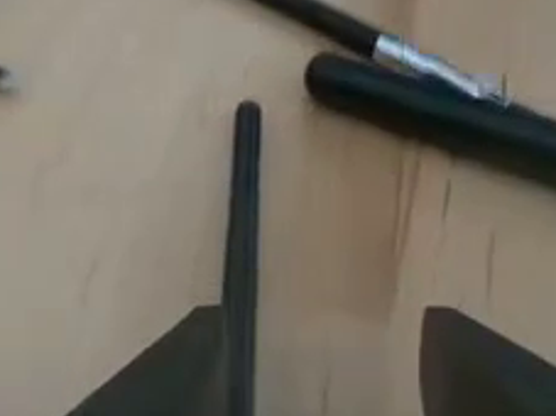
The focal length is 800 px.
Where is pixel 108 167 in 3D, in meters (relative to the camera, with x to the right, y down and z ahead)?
(-0.032, -0.008, 0.148)

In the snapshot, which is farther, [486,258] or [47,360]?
[486,258]

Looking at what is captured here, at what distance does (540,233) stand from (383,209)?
0.029 m

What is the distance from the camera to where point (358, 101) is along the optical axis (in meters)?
0.159

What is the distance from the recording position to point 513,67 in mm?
180

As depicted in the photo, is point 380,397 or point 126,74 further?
point 126,74

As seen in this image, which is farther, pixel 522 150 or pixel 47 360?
pixel 522 150

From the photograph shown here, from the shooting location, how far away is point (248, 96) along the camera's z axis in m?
0.164

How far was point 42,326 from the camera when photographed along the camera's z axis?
0.125 m

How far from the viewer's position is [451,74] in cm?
17.0

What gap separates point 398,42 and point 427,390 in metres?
0.094

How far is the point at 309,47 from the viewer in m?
0.177

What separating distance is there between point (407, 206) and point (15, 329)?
0.073 m

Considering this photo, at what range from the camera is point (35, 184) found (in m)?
0.144

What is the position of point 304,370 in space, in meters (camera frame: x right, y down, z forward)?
(0.004, 0.026, 0.125)

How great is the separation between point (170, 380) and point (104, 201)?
6.9 centimetres

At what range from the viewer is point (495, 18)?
0.191 meters

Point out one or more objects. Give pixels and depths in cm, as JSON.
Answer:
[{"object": "thin makeup brush", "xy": [243, 226], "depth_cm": 14.1}]
